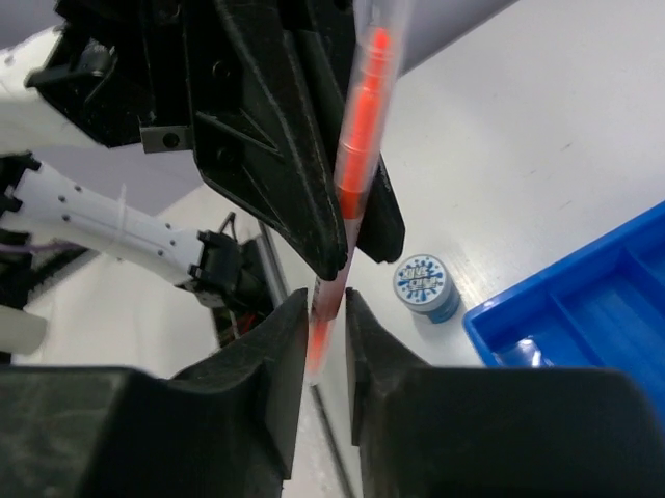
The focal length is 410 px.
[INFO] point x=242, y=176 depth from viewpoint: 148 mm.
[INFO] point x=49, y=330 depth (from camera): 827 mm.
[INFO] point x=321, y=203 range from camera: 110 mm.
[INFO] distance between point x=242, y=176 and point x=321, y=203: 51 mm.
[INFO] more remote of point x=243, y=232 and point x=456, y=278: Point x=243, y=232.
